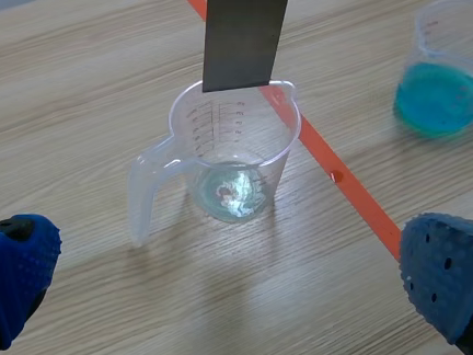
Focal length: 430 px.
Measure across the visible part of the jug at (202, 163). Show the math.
Real size ~ 10.4 cm
Edges: (133, 164), (285, 162)
Size in the image = sqrt((285 - 133)**2 + (164 - 162)**2) = 152 px
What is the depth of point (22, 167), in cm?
40.6
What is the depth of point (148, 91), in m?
0.454
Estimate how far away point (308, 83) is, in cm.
44.8
